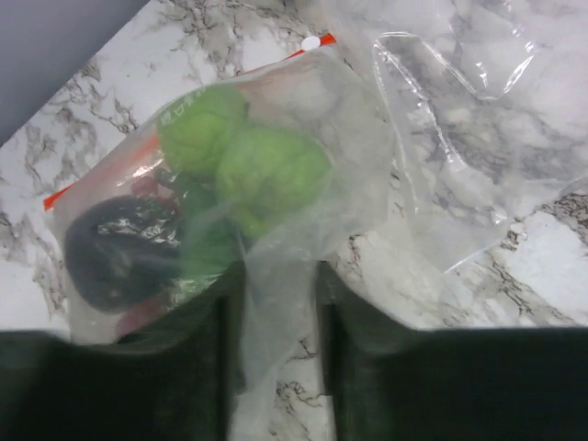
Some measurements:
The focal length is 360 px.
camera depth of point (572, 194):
0.203 m.
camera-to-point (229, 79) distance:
0.314 m.
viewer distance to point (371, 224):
0.234 m.
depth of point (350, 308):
0.093 m.
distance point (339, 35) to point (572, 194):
0.203 m.
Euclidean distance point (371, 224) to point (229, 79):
0.183 m.
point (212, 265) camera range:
0.191 m.
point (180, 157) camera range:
0.215 m.
